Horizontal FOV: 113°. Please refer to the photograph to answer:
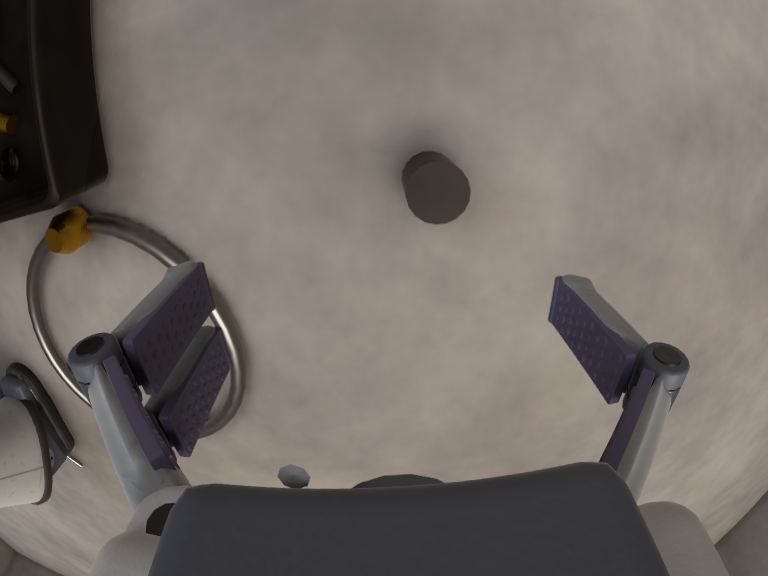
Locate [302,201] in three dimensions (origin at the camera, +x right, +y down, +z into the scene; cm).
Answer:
(-5.9, -6.3, 27.5)

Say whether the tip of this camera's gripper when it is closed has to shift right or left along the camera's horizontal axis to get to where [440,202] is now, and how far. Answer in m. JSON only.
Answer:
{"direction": "right", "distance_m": 0.034}

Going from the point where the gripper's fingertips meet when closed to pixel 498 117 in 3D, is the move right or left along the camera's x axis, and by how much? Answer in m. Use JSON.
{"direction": "right", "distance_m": 0.080}

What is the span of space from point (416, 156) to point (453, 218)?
0.05 m

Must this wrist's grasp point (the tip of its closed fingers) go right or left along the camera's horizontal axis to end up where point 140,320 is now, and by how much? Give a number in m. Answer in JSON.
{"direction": "left", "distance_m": 0.065}

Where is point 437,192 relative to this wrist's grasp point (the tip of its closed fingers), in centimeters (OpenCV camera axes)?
(3.2, -6.4, 9.5)

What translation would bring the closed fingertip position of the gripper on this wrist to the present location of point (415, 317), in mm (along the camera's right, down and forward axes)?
(26, 18, 190)

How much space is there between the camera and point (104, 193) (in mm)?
263

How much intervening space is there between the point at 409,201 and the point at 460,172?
0.04 meters

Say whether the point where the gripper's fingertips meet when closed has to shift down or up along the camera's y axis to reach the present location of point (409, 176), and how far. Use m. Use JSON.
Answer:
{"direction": "up", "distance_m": 0.074}

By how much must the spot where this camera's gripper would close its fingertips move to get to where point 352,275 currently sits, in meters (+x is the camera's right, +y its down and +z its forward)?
(-0.025, -0.017, 0.171)

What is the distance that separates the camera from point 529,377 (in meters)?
0.36

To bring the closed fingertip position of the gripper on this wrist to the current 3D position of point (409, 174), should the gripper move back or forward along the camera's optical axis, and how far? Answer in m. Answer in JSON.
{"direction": "forward", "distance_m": 0.098}

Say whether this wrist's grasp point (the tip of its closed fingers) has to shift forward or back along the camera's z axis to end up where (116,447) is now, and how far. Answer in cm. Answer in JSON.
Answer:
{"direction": "back", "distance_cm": 7.7}

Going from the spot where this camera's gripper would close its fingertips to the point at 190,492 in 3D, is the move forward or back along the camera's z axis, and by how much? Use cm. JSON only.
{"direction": "back", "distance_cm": 11.2}

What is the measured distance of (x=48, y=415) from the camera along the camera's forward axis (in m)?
0.37

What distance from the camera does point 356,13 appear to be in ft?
0.70

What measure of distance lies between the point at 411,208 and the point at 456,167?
0.04m

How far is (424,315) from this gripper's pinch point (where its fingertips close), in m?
0.19

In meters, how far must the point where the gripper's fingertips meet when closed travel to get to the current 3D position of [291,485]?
0.11
